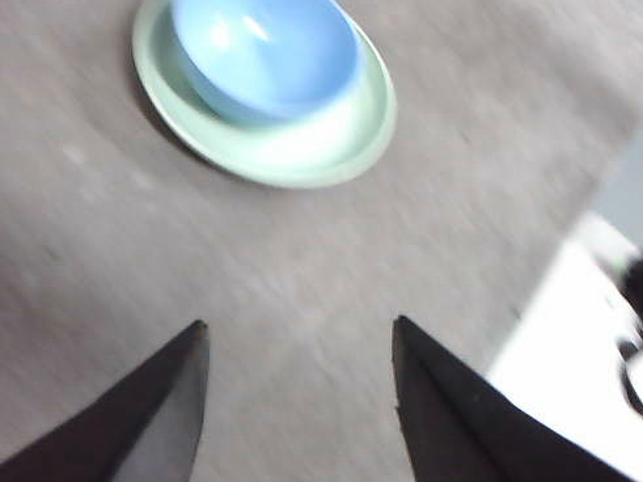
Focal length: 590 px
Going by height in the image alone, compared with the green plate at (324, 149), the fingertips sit lower.
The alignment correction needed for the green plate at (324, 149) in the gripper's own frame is 15 millimetres right and 56 millimetres down.
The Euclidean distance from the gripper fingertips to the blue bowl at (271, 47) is 382 millimetres.
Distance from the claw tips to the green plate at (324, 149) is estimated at 336 millimetres.
